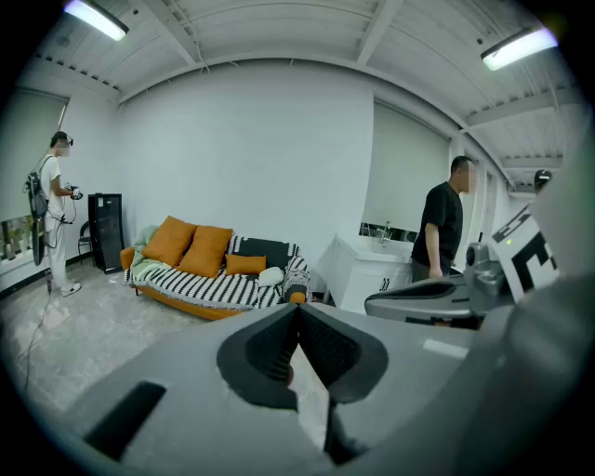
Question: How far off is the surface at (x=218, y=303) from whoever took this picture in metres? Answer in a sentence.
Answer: From the lens, the surface at (x=218, y=303) is about 0.82 m away.

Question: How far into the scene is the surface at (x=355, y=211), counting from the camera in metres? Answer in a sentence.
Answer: The camera sees the surface at (x=355, y=211) at a depth of 1.38 m.

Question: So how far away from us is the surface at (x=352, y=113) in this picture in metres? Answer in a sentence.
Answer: The z-distance from the camera to the surface at (x=352, y=113) is 1.16 m.

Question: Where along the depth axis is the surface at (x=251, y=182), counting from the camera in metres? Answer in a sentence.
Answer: From the lens, the surface at (x=251, y=182) is about 1.29 m away.

